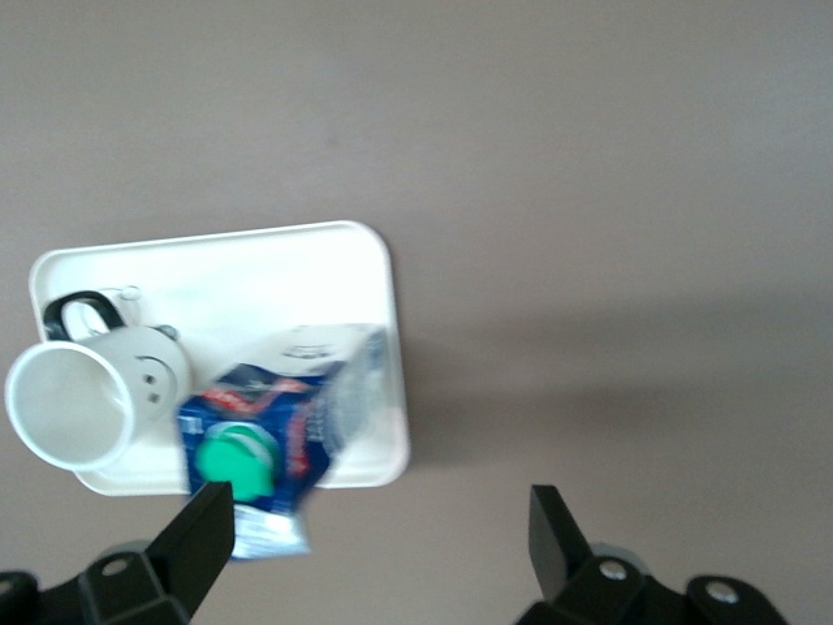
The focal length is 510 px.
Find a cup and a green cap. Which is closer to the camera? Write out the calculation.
Cup: pixel (85, 397), depth: about 37.6 cm
Green cap: pixel (238, 455), depth: about 22.2 cm
Compare the depths: 22.2 < 37.6
Answer: green cap
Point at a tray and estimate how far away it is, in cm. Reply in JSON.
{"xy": [236, 287], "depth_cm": 40.6}
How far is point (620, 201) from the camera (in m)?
0.37
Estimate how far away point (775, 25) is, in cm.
34.2
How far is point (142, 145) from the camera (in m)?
0.40
